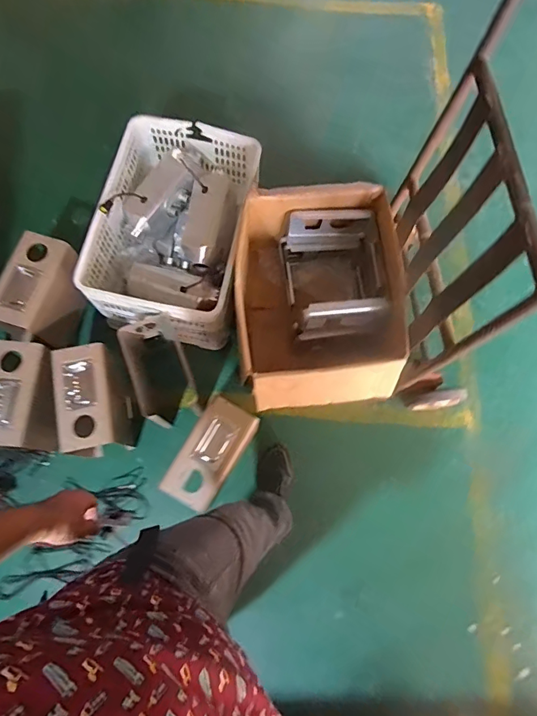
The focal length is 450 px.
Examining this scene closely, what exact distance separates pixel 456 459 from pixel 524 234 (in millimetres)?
903

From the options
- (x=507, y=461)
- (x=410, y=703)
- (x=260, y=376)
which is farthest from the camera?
(x=507, y=461)

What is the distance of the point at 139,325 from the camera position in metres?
1.293

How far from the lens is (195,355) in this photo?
1.522 m

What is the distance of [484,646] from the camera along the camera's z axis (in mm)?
1321

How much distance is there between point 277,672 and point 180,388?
863 millimetres

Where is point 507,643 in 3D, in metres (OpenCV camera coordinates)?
(0.707, 0.846, 1.320)

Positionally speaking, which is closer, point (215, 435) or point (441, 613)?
point (215, 435)

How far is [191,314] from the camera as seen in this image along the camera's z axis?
49.54 inches

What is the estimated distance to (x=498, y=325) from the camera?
2.872 ft

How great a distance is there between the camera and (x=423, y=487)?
1482 mm

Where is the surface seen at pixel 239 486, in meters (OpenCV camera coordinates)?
(-0.086, 0.386, 1.335)

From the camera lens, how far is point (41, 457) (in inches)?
52.98

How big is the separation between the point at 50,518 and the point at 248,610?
36.87 inches

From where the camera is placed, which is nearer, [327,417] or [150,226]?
[150,226]

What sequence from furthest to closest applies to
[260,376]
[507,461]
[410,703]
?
1. [507,461]
2. [410,703]
3. [260,376]

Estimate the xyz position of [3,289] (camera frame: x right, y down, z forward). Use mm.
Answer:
(-735, -190, 1238)

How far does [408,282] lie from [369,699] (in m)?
1.196

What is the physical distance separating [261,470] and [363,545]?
414 mm

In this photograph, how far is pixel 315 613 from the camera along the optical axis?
1334 mm

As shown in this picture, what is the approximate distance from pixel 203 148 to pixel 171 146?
0.330ft

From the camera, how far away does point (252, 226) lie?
4.335 feet

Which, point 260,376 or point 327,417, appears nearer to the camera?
point 260,376
